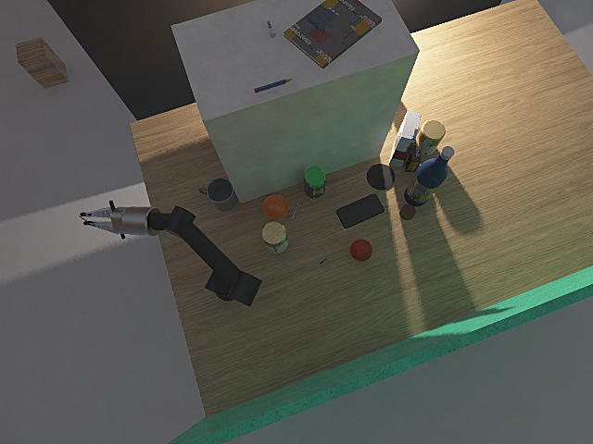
> what depth is the box located at (413, 157) at
Measure in centimeters. A rough figure will do.
121 cm
> The jar located at (314, 182): more than 240 cm from the lens or not?
no
> Do you think the phone located at (359, 211) or the spot at (163, 221) is closer to the camera?
the spot at (163, 221)
> Please report the distance between the lens and the cap located at (407, 212). Measure in centimeters. A rough figure will do.
121 cm
> Range to the spot at (404, 85) (centimeters)? A rough figure will do.
95 cm
> closest to cam between the spot at (178, 217) and the spot at (282, 360)?
the spot at (178, 217)
> What's the depth to the spot at (316, 143) (centimeters)? A rough figure will do.
106 cm
> Tell me if the spot at (269, 54) is nearer to the camera than 200 cm.
yes
